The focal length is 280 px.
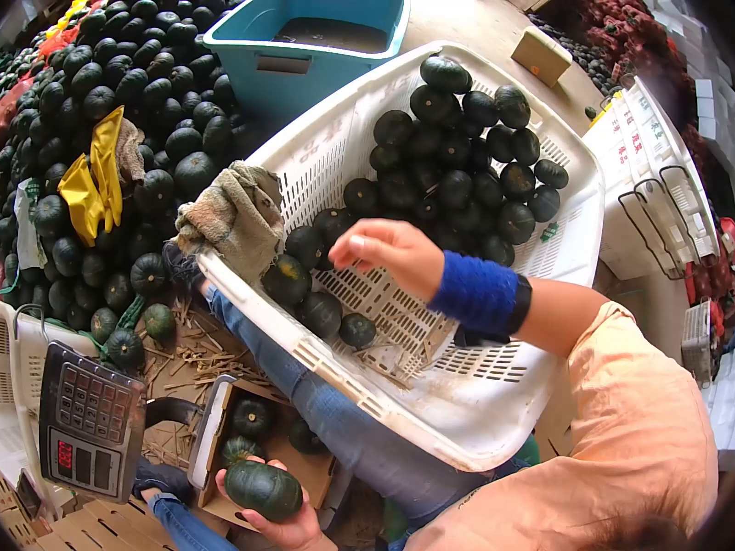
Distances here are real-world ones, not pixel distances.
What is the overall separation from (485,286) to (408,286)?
2.93 inches

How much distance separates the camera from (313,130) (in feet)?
1.091

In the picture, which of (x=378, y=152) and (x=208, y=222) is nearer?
(x=208, y=222)

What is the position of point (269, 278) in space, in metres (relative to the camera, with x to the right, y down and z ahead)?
(-0.163, 0.005, 0.455)

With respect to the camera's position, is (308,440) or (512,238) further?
(512,238)

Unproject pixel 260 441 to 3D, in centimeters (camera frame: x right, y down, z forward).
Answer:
(-18.8, 30.2, 41.8)

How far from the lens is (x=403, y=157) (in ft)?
1.873

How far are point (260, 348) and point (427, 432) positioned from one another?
270 millimetres

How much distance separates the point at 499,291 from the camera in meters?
0.250

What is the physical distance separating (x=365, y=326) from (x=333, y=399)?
0.900 feet

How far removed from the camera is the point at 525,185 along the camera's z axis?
0.541 meters

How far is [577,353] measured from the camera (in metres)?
0.227

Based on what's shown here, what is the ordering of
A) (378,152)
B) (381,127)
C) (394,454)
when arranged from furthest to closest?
(378,152) → (381,127) → (394,454)

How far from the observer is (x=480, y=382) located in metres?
0.422

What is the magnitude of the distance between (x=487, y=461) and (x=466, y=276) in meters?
0.219

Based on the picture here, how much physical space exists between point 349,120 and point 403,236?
0.839 ft

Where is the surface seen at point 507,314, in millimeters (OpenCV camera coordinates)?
(139, 38, 253)

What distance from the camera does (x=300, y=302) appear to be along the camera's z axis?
0.485 meters

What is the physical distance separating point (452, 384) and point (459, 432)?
0.435 ft

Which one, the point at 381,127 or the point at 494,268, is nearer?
the point at 494,268

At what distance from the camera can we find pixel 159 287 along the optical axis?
514mm

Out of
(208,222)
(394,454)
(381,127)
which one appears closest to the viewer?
(208,222)

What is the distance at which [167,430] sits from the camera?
469 millimetres
